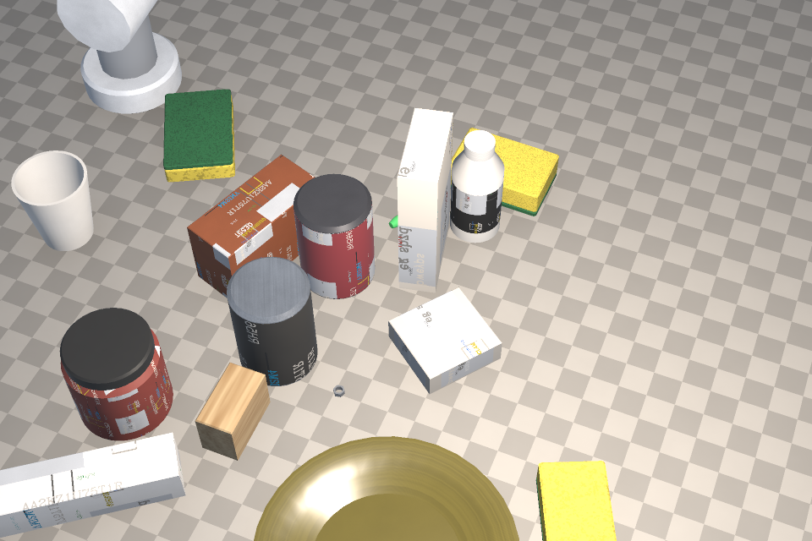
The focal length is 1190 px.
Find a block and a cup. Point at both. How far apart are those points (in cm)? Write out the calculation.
Block: at (233, 411), depth: about 104.9 cm
Cup: at (54, 185), depth: about 122.3 cm
Difference in the image plane: about 29.6 cm
Depth difference = 122.3 - 104.9 = 17.4 cm
Distance = sqrt(difference in the image plane^2 + depth difference^2) = sqrt(29.6^2 + 17.4^2) = 34.3 cm
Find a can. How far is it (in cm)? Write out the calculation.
Pixel: (335, 235)
Edges: (331, 174), (337, 298)
Apparent span = sqrt((337 - 331)^2 + (298 - 174)^2) = 124 px
Physical span: about 12.5 cm
Depth = focal length * physical span / apparent span = 1190 * 12.5 / 124 = 120.0 cm
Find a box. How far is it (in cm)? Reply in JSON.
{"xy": [249, 224], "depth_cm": 114.3}
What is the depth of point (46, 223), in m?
1.179
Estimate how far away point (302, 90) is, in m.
1.368
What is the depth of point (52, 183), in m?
1.220
